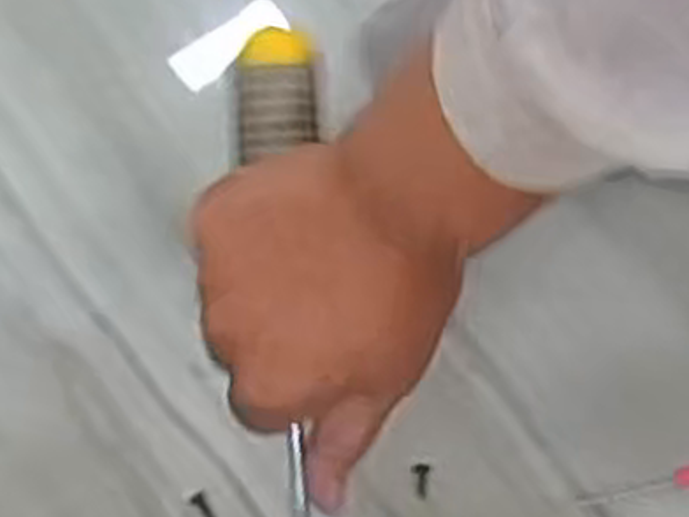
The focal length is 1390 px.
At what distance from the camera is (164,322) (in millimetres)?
652

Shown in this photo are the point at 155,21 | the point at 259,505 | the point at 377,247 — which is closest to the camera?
the point at 377,247

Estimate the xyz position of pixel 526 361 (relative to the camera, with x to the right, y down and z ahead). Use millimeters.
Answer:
(84, 47, 647)

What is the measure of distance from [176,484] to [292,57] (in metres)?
0.23

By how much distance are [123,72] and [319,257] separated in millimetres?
286

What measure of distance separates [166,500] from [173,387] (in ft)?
0.17

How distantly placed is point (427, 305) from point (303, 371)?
45mm

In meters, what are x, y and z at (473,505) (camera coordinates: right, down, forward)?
(0.057, 0.109, 0.628)

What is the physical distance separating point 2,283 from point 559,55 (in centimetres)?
38.0

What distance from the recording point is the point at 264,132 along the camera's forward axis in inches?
19.11

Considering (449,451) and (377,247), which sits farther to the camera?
(449,451)

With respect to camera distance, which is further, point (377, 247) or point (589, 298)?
point (589, 298)

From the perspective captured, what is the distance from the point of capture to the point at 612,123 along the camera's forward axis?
0.34 m

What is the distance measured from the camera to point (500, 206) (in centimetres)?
40.9

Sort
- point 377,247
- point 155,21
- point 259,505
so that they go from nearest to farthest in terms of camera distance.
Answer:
point 377,247
point 259,505
point 155,21

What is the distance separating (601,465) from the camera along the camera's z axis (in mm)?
631

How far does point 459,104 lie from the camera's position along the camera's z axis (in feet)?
1.25

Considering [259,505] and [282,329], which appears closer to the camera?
[282,329]

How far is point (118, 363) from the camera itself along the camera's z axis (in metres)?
0.64

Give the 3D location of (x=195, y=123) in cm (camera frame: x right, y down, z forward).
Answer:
(-7.3, -6.6, 68.1)

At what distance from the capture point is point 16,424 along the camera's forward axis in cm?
63.5

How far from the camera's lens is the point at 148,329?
65.0cm

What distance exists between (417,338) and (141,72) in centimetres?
29.4
